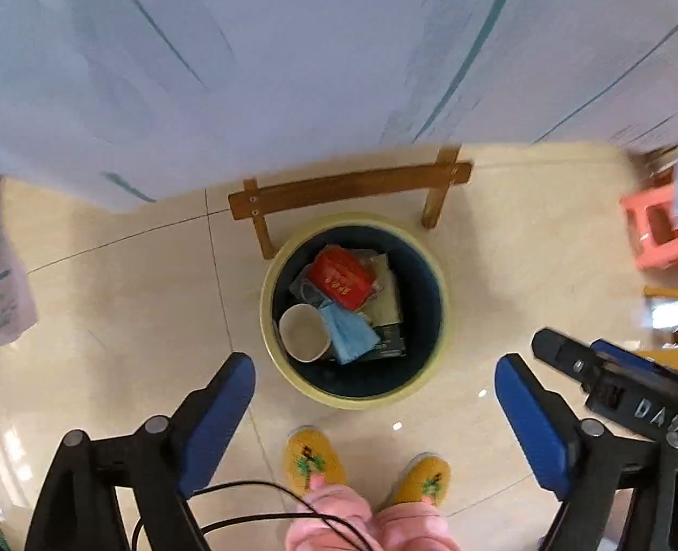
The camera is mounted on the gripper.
Assess if the surface at (327,136) is at a larger distance from the camera than the surface at (469,512). Write 1 for yes and 0 for no.
0
What is the true 3D distance from the surface at (348,256) to the surface at (327,136)? Tell me briefly.
Estimated: 34.0 centimeters.
Looking at this photo, what's the depth of the surface at (348,256)? Answer in a sentence.
It's roughly 45.9 centimeters from the lens.
Give me the depth of the surface at (584,272). Tell me briefly.
Roughly 70.6 centimeters.
